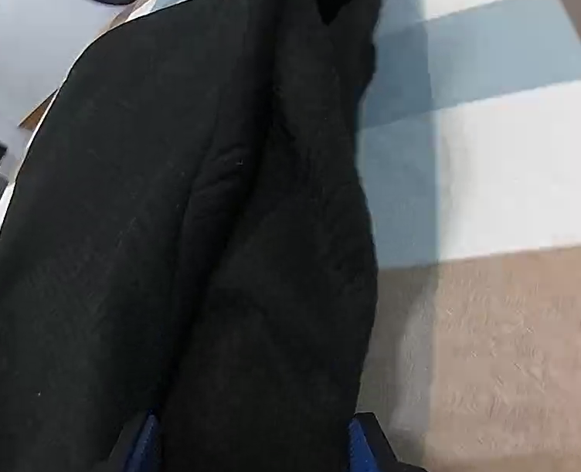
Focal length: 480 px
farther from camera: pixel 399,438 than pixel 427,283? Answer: no
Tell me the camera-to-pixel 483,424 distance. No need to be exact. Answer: 11 cm
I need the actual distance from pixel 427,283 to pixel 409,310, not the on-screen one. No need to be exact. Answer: 1 cm
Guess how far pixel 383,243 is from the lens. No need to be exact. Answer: 16 cm
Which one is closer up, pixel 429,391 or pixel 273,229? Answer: pixel 429,391
